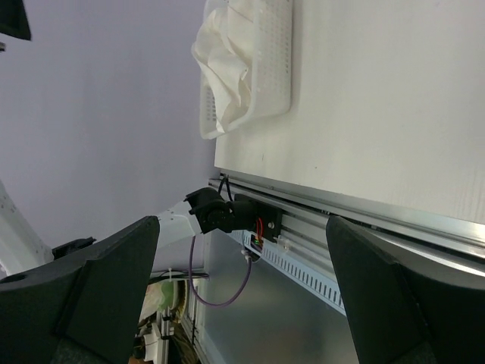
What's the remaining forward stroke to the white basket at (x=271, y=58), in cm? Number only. 41.5
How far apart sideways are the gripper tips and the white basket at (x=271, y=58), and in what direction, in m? right: 0.048
